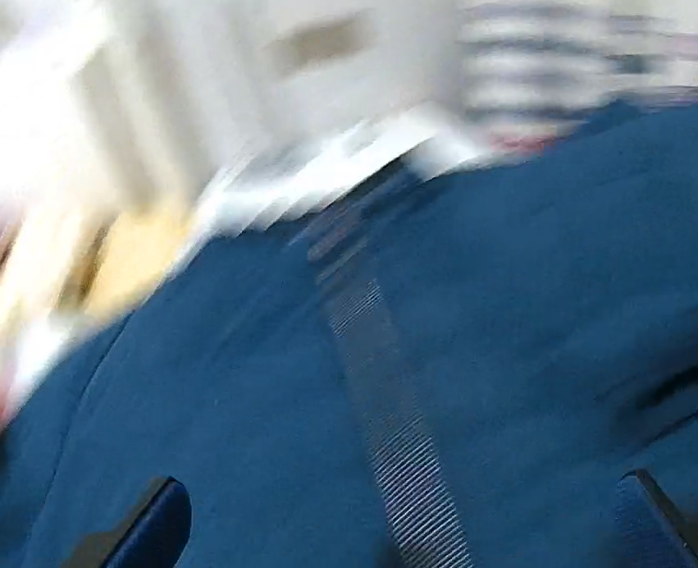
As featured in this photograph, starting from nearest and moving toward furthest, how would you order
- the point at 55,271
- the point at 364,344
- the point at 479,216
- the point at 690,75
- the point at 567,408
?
1. the point at 567,408
2. the point at 364,344
3. the point at 479,216
4. the point at 690,75
5. the point at 55,271

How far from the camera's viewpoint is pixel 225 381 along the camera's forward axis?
26.0cm

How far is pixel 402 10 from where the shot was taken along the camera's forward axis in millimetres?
1001

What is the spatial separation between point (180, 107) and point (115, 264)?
1.217 ft

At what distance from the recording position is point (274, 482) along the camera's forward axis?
19.8 centimetres

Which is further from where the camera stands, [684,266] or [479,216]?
[479,216]

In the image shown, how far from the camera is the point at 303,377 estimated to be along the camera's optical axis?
244 mm

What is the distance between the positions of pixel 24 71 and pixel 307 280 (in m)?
0.970

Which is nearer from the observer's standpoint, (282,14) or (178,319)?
(178,319)

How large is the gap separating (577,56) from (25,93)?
1076 millimetres

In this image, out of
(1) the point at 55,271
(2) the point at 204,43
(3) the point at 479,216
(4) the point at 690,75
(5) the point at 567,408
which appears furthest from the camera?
(2) the point at 204,43

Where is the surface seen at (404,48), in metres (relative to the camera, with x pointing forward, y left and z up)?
(1.045, -0.112, 0.530)

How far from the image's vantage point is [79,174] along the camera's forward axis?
1000mm

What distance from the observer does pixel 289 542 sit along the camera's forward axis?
0.563ft

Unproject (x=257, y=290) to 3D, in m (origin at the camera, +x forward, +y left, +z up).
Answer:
(0.321, 0.059, -0.004)

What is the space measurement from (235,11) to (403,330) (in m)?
0.954

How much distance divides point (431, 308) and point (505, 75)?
2.323 ft

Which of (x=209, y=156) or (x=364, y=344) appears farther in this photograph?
(x=209, y=156)

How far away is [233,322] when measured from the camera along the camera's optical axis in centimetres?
30.0

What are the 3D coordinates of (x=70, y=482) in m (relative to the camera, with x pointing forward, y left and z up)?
(0.225, 0.151, -0.099)

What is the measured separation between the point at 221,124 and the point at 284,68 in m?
0.180

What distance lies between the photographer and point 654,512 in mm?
77

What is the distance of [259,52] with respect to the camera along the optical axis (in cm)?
99.7
